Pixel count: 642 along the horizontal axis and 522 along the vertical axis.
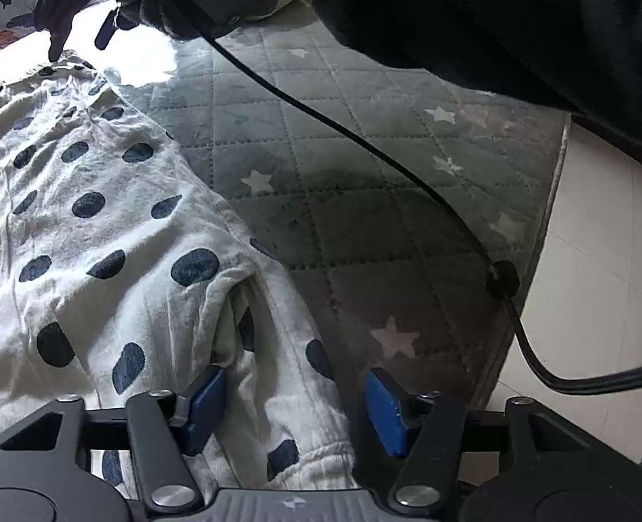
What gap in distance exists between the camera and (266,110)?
297mm

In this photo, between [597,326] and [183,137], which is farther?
[597,326]

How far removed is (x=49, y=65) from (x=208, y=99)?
8.34 inches

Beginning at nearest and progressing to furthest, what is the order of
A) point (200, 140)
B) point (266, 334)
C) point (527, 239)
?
point (266, 334)
point (527, 239)
point (200, 140)

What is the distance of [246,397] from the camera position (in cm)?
15.2

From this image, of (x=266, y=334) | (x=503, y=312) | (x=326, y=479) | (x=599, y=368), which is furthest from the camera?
(x=599, y=368)

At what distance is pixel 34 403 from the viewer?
145 mm

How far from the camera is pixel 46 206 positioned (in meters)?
0.22

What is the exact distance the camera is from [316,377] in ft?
0.50

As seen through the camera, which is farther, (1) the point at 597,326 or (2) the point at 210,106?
(1) the point at 597,326

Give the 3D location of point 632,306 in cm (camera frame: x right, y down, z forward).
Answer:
(101.2, 13.6, 107.9)

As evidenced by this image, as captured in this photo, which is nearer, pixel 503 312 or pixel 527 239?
pixel 503 312

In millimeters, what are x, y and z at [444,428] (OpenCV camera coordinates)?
(27, 36, 83)

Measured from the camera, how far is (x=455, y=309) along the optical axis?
195mm

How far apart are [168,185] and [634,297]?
1.44 meters

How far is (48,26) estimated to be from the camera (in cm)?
25.5

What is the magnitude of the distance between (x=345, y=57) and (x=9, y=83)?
0.35 metres

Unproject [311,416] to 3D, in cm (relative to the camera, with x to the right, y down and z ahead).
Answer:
(-0.3, 5.5, 14.2)

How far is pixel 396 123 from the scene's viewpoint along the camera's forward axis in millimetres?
295

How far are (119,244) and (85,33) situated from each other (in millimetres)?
424

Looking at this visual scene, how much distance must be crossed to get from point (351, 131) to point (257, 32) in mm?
221

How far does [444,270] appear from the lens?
0.21 meters
